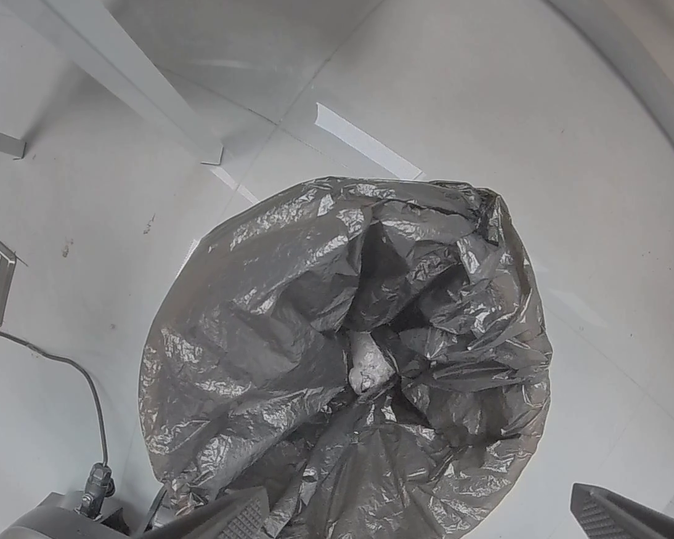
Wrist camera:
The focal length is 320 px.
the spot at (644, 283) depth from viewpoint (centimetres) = 41.0
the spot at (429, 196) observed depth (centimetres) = 14.5
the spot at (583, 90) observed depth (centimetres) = 40.2
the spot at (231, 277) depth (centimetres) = 13.3
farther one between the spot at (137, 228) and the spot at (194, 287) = spot at (137, 228)
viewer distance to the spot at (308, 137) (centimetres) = 39.2
